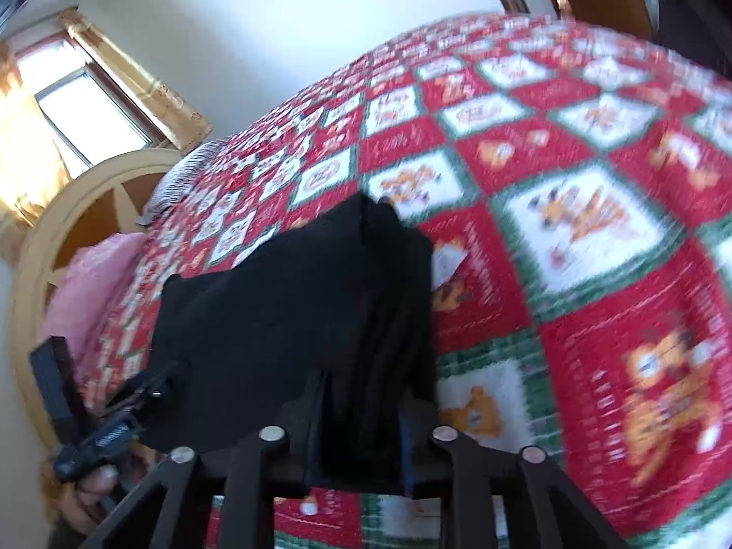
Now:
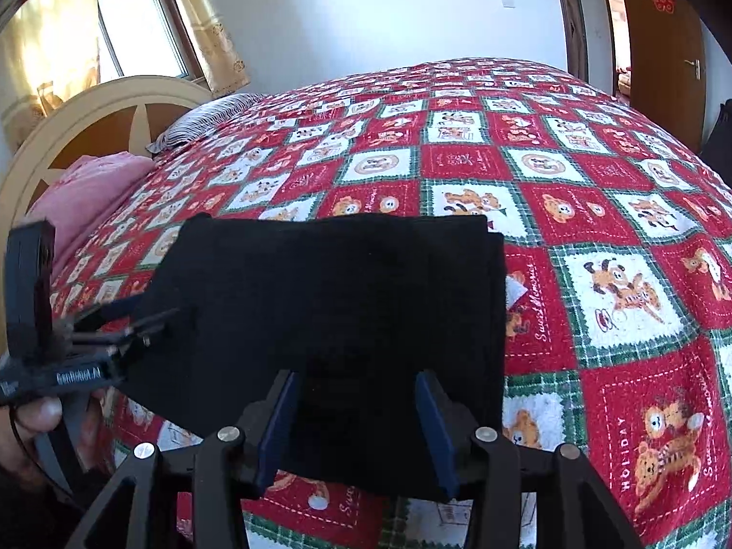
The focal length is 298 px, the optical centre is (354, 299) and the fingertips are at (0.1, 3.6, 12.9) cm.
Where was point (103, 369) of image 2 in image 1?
[128, 425]
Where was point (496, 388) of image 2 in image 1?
[436, 370]
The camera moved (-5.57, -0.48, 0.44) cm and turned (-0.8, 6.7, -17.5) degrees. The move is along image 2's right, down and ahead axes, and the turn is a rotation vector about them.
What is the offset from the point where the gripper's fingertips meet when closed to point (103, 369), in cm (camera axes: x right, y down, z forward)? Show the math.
In image 1: (128, 425)
Lens distortion: too large to triangulate
Depth by eye: about 11.3 cm
Right of the camera: about -13.4 cm
Down from the camera: about 3.8 cm
Offset = (right, down, depth) - fingertips = (-13.4, 3.8, 11.3) - (0.1, 3.6, 12.9) = (-13.5, 0.2, -1.6) cm
Between the fingers? no
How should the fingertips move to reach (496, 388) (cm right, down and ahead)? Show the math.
In image 1: (436, 370)
Lens distortion: too large to triangulate
Depth by eye: about 12.2 cm
Right of the camera: about 6.5 cm
Down from the camera: about 4.1 cm
Offset = (right, down, depth) - fingertips = (6.5, 4.1, 12.2) - (0.1, 3.6, 12.9) = (6.4, 0.5, -0.7) cm
Between the fingers? no
